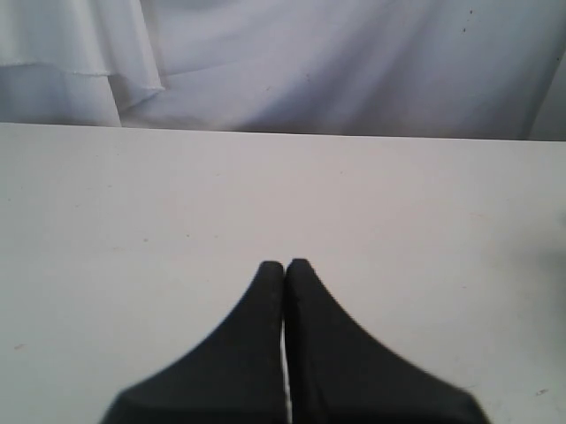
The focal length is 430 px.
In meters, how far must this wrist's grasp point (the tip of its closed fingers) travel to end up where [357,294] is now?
0.282

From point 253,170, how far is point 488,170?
31.9 cm

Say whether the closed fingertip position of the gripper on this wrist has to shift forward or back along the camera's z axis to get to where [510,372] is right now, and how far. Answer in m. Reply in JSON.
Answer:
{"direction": "forward", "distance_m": 0.202}

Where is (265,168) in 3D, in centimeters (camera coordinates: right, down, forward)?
(-2.1, -3.3, 59.1)

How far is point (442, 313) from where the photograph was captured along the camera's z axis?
1.213 feet

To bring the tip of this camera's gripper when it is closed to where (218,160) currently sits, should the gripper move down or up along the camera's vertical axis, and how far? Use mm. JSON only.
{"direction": "up", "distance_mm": 77}

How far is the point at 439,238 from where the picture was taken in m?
0.460

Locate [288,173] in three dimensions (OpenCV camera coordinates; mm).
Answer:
(10, -25, 578)

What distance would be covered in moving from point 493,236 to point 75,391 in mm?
410

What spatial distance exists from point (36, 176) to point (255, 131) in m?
0.404

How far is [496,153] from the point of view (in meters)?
0.638

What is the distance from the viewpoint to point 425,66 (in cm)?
81.2

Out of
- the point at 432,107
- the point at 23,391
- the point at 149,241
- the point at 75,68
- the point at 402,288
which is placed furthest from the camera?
the point at 432,107

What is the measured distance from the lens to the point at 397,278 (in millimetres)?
406

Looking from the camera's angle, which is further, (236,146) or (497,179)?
(236,146)

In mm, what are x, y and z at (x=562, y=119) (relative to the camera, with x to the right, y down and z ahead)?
(539, -140, 845)

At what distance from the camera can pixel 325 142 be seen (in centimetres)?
66.4

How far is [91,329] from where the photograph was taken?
352mm

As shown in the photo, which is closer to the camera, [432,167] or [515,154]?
[432,167]

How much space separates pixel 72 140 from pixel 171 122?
0.231 meters

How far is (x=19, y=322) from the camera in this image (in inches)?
14.06

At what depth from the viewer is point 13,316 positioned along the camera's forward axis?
1.189 ft

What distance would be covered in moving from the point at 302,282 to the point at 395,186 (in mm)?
472

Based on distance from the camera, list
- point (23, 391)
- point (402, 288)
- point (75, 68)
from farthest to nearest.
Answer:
point (75, 68) > point (402, 288) > point (23, 391)

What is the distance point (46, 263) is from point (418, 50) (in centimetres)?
68.7

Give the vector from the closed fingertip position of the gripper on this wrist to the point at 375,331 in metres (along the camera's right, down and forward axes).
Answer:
(0.074, 0.080, 0.232)

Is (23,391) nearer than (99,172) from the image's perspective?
Yes
